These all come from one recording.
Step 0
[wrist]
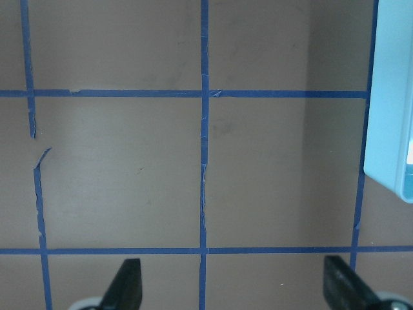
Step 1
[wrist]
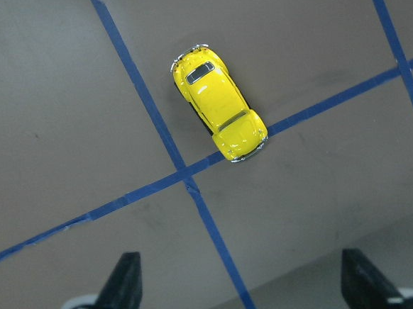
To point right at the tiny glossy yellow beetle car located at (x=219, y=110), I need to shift 8 millimeters left and 72 millimeters up.
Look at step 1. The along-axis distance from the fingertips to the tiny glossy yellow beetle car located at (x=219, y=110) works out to 130 millimeters.
